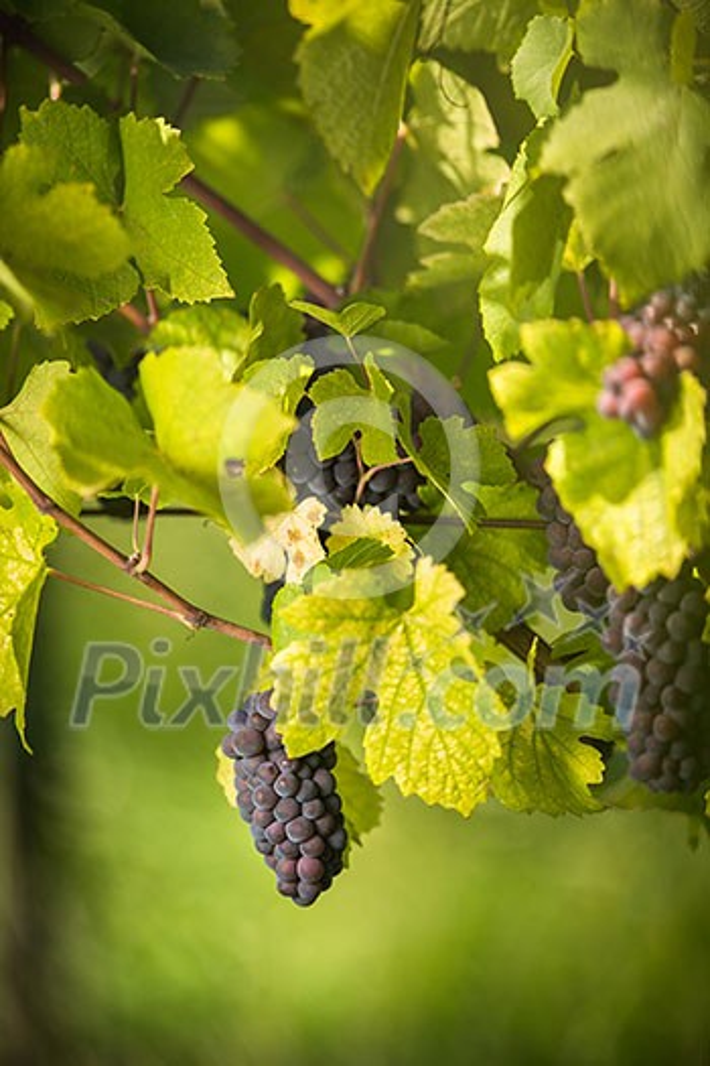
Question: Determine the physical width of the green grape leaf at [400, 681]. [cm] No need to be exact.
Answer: 13

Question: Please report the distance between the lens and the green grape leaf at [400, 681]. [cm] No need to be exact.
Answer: 86

